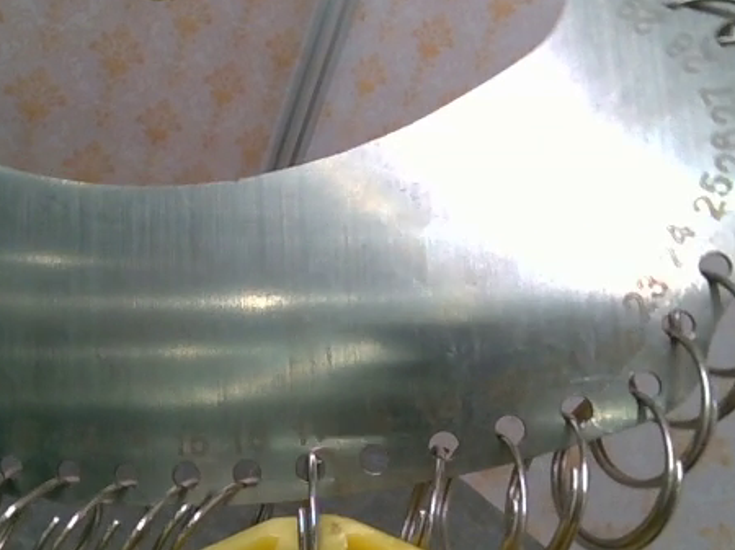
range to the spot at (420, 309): 10.2 cm
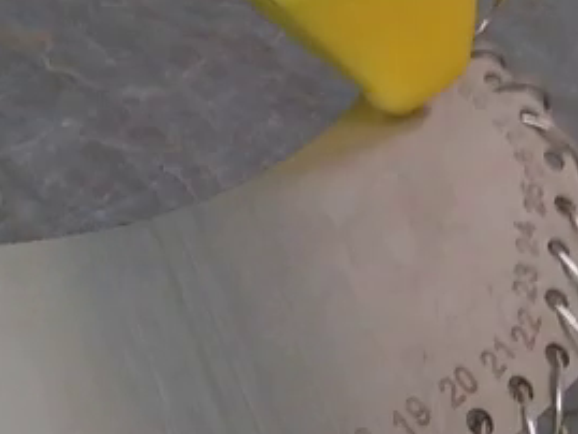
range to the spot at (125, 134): 42.9 cm
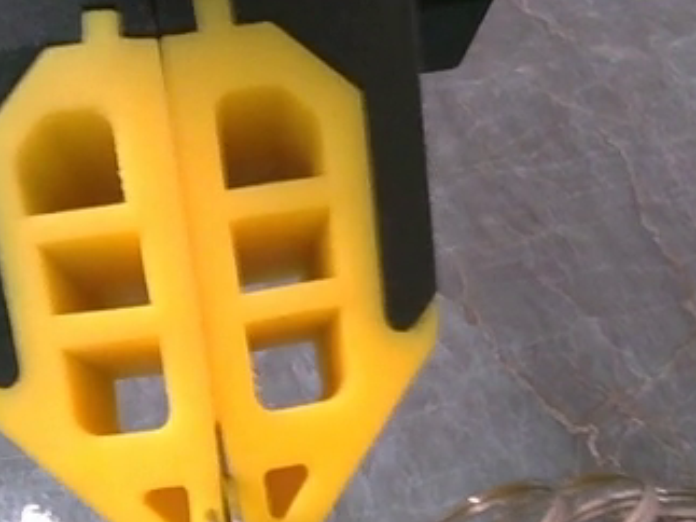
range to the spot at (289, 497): 9.3 cm
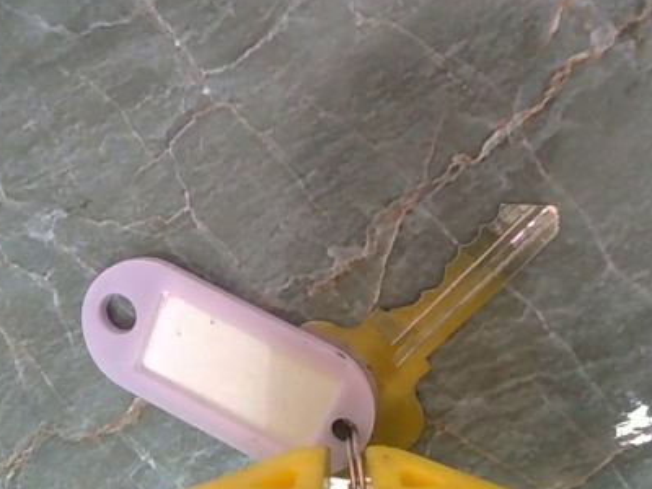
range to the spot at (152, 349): 9.9 cm
